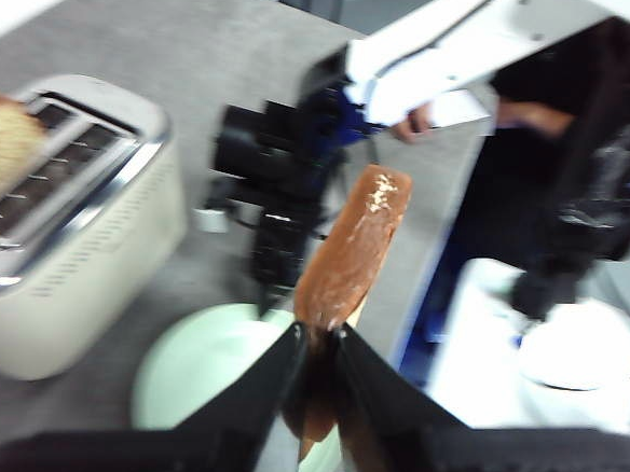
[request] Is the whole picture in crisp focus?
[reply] No, much of the picture is blurry, including the toaster and the background.
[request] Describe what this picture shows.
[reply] A gripper holds a long brown item above a pale green round dish, with a cream toaster on the left and robot arms in the background on a grey surface.
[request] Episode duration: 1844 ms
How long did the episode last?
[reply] The episode lasted 1844 ms.
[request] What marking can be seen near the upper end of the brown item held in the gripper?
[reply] There is a patch of pale, light-coloured flecks on its brown surface.
[request] Can you tell me whether the spot at pixel [277, 152] or the plate near [205, 365] is closer to the camera?
[reply] The spot at pixel [277, 152]
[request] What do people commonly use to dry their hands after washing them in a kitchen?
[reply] A towel
